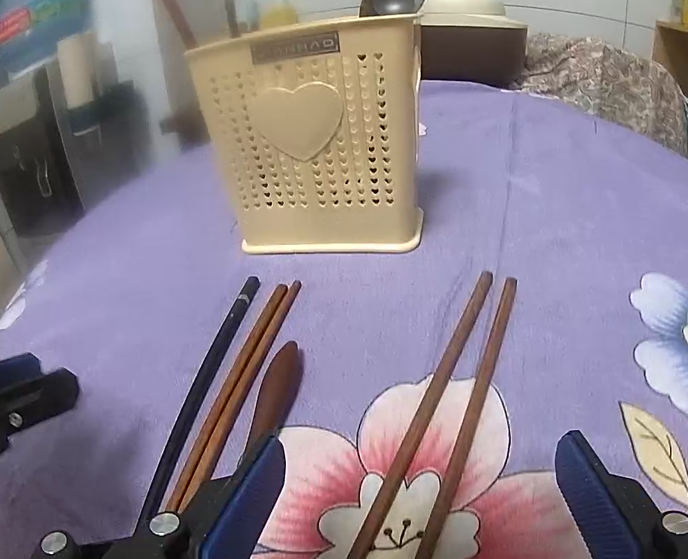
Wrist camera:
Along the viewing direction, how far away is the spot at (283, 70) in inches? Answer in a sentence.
Its depth is about 9 in.

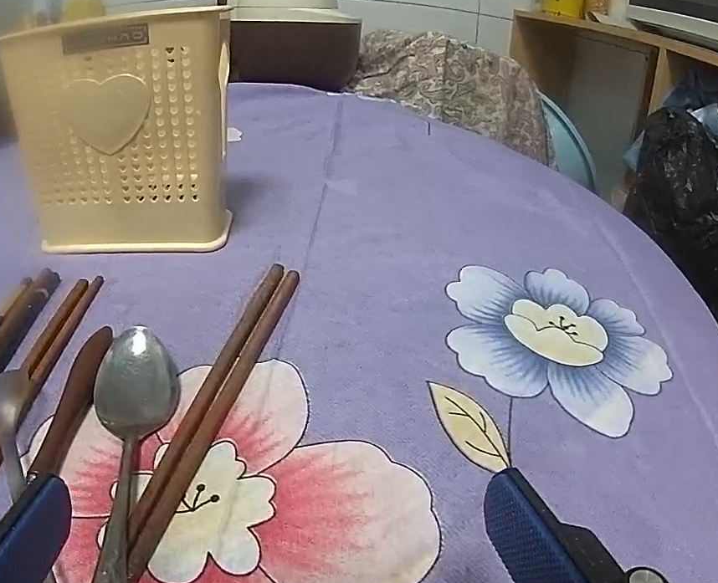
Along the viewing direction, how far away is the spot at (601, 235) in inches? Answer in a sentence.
Its depth is about 16 in.

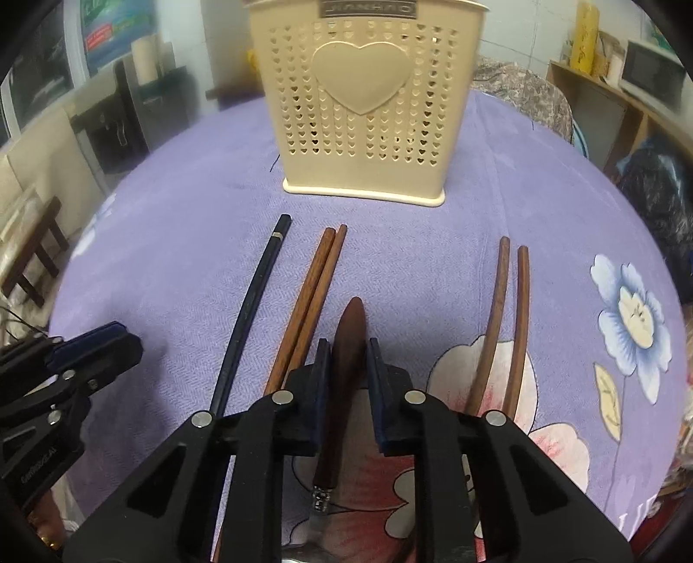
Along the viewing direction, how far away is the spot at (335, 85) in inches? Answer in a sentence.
Its depth is about 5 in.

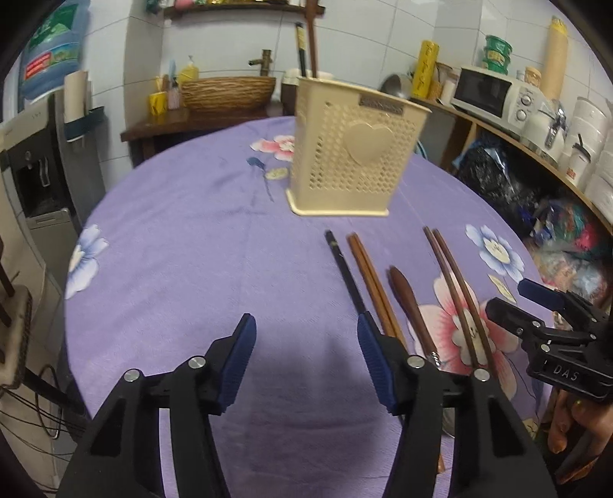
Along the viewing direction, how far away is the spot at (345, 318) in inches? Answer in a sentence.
Its depth is about 7 in.

